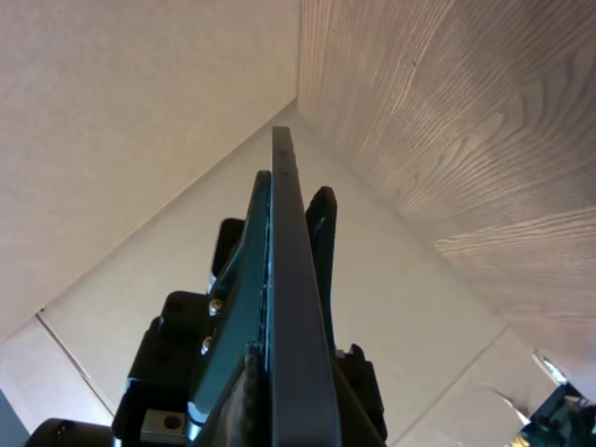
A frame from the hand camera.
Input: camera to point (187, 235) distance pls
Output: 867 millimetres
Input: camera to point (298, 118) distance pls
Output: 858 millimetres
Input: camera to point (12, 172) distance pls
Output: 396 millimetres
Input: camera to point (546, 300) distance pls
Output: 619 millimetres
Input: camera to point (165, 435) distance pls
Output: 151 millimetres
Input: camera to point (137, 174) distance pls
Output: 593 millimetres
